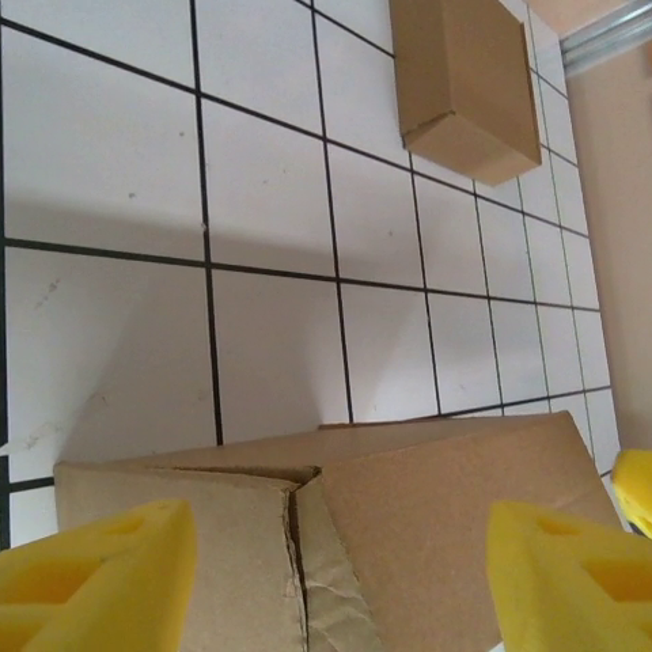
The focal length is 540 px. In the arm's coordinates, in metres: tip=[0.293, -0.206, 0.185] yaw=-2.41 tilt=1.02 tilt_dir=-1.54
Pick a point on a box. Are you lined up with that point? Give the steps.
Box: at (348, 530)
Where the gripper would land if it went straight down: (19, 489)
Error right in the image: about 0.024 m
Error up in the image: about -0.005 m
Image right, in the arm's axes = (cos(yaw), sin(yaw)) = (cos(-2.41), sin(-2.41)) = (-0.744, -0.668)
Image up, in the arm's axes = (-sin(yaw), cos(yaw)) = (0.668, -0.744)
Move = error right * image right + error up * image up = 0.024 * (-0.744, -0.668) + (-0.005) * (0.668, -0.744) = (-0.021, -0.012) m
Target = tip + move = (0.293, -0.206) + (-0.021, -0.012) = (0.272, -0.218) m
Distance to move = sqrt((-0.021)^2 + (-0.012)^2) = 0.024 m
Lined up (within 0.02 m)? 0.024 >= 0.02, so no
